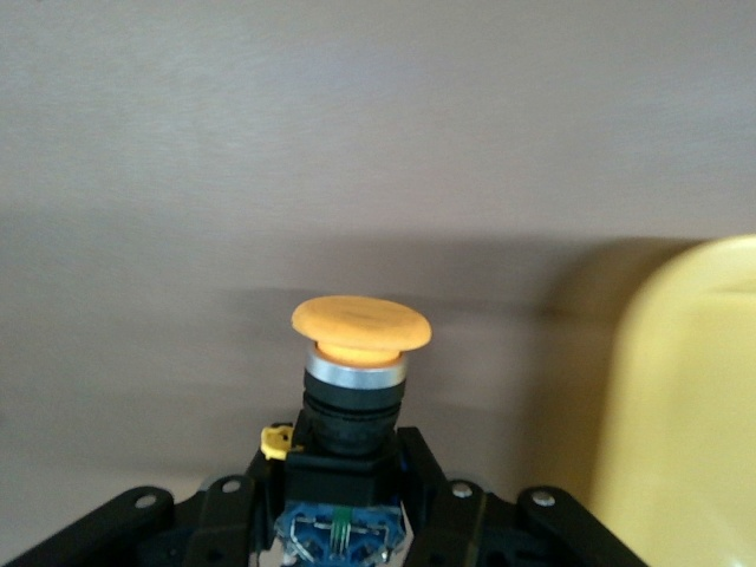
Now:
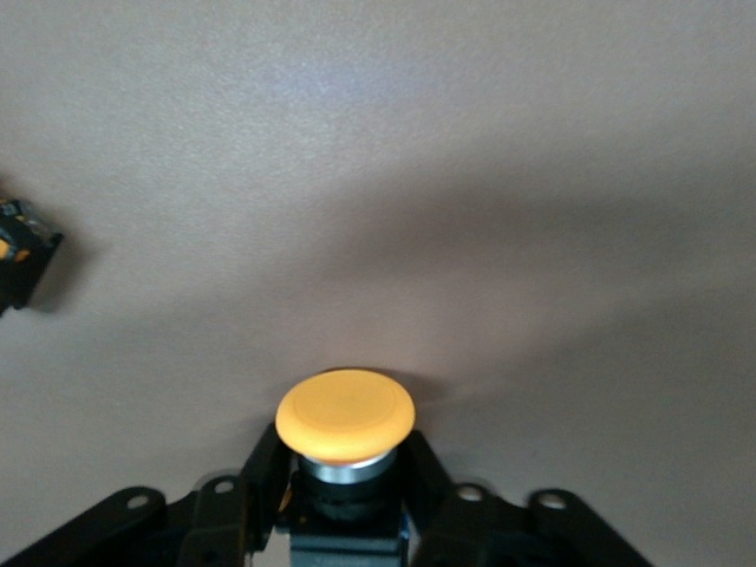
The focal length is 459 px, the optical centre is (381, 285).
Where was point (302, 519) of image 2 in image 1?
moved
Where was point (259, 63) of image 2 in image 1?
[156, 349]
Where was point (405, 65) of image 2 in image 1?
[253, 390]
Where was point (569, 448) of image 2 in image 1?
out of view
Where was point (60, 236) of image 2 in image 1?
out of view
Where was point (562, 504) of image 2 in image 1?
on the gripper
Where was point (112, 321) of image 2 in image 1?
out of view
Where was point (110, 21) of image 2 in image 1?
[59, 282]
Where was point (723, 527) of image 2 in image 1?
out of view
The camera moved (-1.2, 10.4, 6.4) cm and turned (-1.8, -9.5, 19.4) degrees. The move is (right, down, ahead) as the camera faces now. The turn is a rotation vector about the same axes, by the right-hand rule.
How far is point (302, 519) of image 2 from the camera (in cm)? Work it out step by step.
Same point in image 1: it moved, so can't triangulate
Depth: about 12.5 cm
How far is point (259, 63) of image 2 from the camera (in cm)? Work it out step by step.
Same point in image 1: (156, 349)
Lens distortion: small
Corrected for the turn = (156, 349) rotated by (1.8, 9.5, -19.4) degrees = (272, 385)
Parallax in y = 385 - 63 = 322 px
Pixels from centre = 385 - 285 = 100 px
Depth = (focal length * move down - pixels from centre * move ahead) / parallax = (459 * 10.4 - 100 * 6.4) / 322 = (4773.6 - 640) / 322 = 4133.6 / 322 = 12.8 cm
